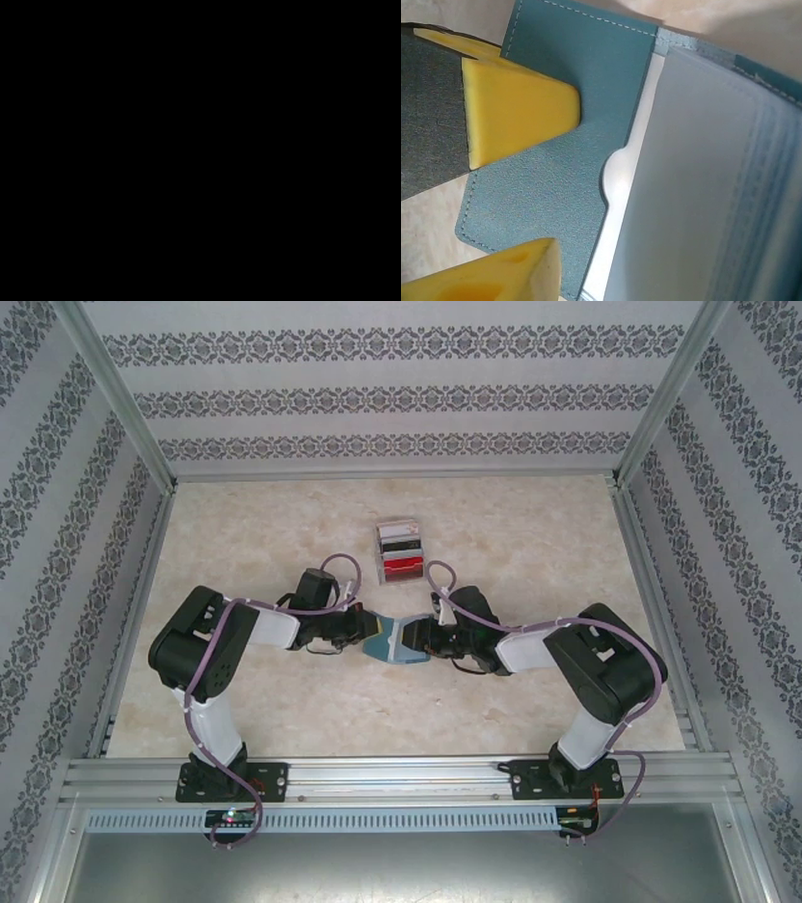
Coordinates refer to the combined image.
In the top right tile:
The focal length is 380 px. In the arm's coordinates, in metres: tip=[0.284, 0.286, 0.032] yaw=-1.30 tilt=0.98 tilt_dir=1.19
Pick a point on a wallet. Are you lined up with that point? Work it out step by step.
Wallet: at (568, 177)
Going straight down, the gripper lands at: (691, 241)
Offset right in the picture ≈ -0.046 m
Offset up in the picture ≈ 0.016 m
Picture right, in the arm's axes = (cos(yaw), sin(yaw)) = (cos(-1.30), sin(-1.30)) = (0.267, -0.964)
Picture up, in the arm's axes = (-sin(yaw), cos(yaw)) = (0.964, 0.267)
Move = offset right · picture right + offset up · picture up = -0.046 · (0.267, -0.964) + 0.016 · (0.964, 0.267) = (0.003, 0.049) m
New position = tip + move = (0.284, 0.286) + (0.003, 0.049) = (0.287, 0.335) m
Length of the move = √(0.003² + 0.049²) = 0.049 m
Lined up (within 0.02 m)? 0.049 ≥ 0.02, so no
